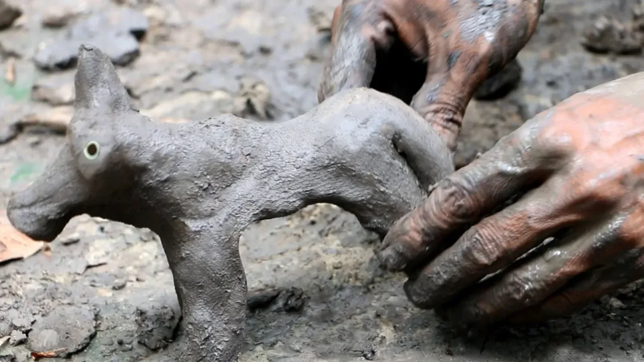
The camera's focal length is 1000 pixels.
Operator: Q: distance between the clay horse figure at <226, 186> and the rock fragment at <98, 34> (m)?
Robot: around 0.264 meters
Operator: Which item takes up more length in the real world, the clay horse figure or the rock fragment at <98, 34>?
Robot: the clay horse figure
